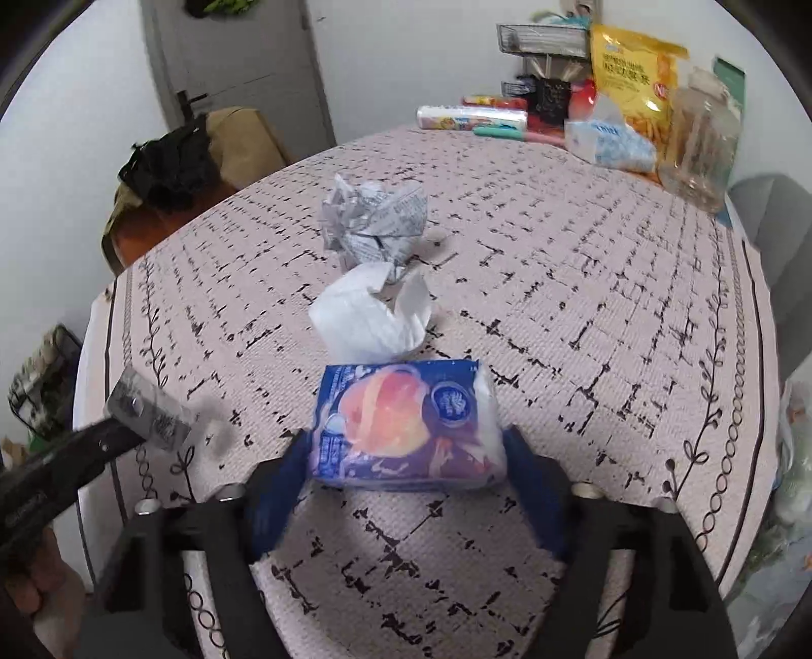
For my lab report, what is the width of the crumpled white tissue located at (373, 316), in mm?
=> My estimate is 56 mm.
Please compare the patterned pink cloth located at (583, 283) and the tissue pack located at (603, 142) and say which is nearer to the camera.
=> It looks like the patterned pink cloth is nearer.
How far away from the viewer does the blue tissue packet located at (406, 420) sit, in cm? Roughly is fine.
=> That's 11 cm.
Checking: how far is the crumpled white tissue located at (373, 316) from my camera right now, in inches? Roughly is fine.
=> 5 in or so.
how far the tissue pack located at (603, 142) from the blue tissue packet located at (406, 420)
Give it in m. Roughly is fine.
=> approx 0.46 m
